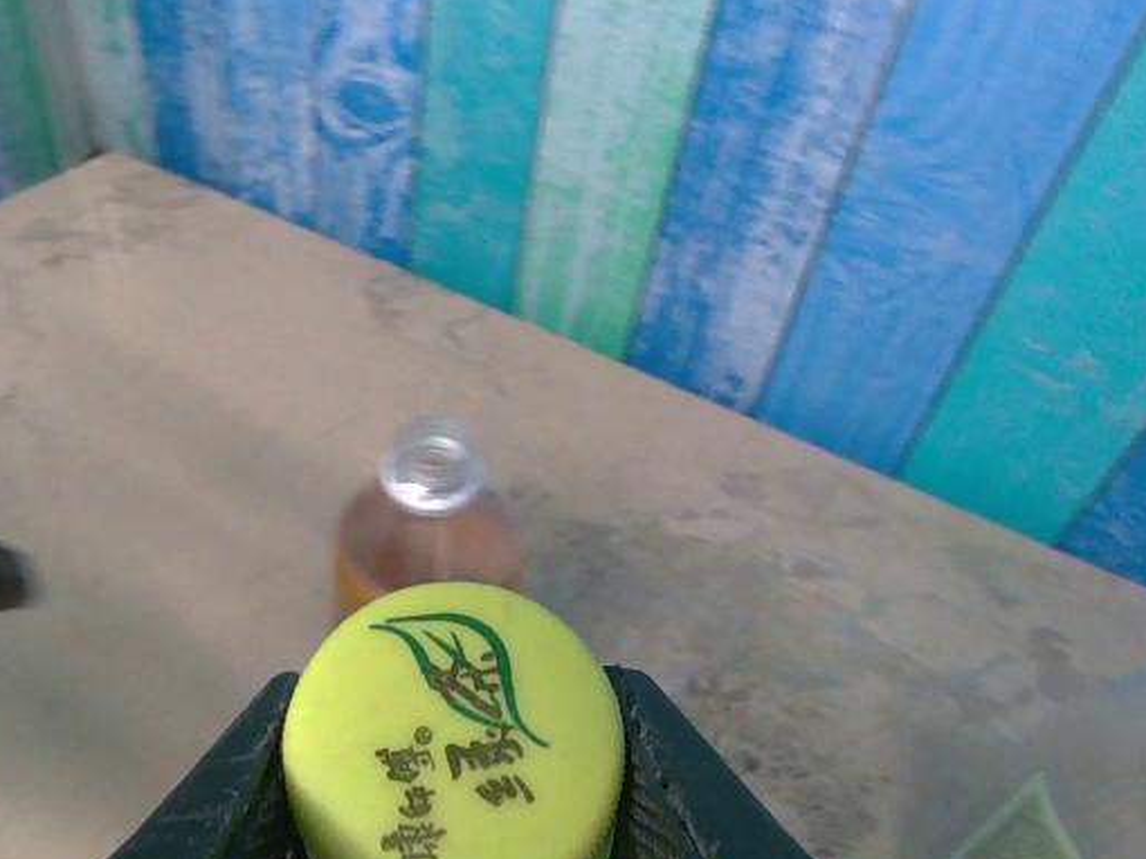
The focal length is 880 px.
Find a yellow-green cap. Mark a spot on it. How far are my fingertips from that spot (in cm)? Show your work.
Where the fingertips would meet: pixel (461, 718), depth ≈ 9.6 cm
Yellow-green cap: pixel (455, 725), depth ≈ 7.4 cm
Forward = object depth − fingertip depth = 7.4 − 9.6 = -2.2 cm
Right of the fingertips ≈ -0.1 cm
Down from the fingertips ≈ -0.7 cm
Distance = √(forward² + right² + down²) = √((-2.2)² + (-0.1)² + (-0.7)²) = 2.3 cm
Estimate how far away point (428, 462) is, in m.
0.284
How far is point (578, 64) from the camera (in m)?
0.535
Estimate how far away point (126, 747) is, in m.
0.390
